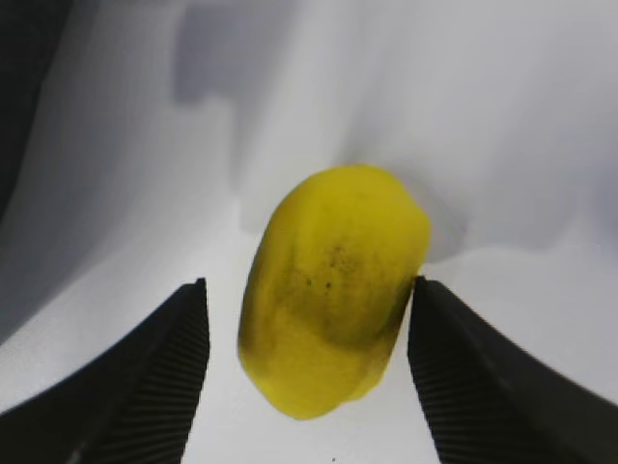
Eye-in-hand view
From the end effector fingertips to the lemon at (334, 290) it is 0.4 inches.
